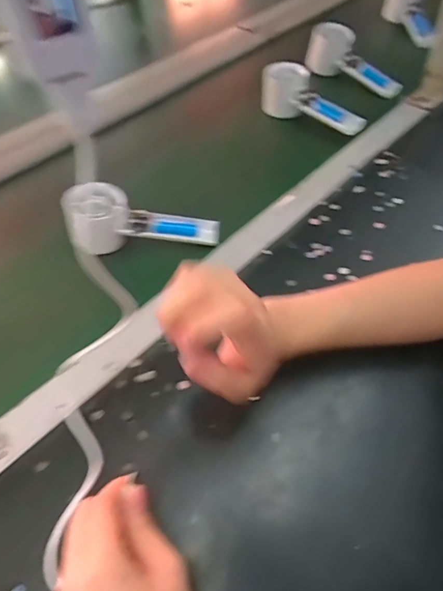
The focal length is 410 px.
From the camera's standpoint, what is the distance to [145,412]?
34.3cm

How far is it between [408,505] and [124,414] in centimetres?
23.6

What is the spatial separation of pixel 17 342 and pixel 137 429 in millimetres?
295

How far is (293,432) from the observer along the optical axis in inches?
13.24

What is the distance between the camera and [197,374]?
24.3 centimetres

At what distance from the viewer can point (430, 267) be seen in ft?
1.128

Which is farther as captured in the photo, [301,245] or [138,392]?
[301,245]

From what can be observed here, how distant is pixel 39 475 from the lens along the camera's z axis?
12.49 inches

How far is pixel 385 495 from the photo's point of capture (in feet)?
1.051

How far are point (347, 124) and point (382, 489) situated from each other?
44.5 cm

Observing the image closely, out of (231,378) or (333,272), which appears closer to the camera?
(231,378)

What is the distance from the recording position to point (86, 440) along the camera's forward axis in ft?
0.982

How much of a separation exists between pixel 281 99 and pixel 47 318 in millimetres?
451

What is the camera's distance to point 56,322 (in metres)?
0.562

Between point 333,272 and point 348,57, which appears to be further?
point 348,57

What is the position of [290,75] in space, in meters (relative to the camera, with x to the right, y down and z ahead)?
(0.100, -0.318, 0.591)

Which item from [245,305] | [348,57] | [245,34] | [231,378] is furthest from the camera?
[245,34]

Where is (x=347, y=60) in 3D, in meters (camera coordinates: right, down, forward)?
(0.194, -0.360, 0.627)

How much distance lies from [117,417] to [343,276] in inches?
10.25

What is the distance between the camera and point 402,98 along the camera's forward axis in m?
0.615

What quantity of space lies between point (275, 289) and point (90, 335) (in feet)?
0.928

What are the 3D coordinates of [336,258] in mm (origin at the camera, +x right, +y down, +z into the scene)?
(123, -39, 436)

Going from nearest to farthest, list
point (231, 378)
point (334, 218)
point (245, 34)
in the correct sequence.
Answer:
point (231, 378), point (334, 218), point (245, 34)
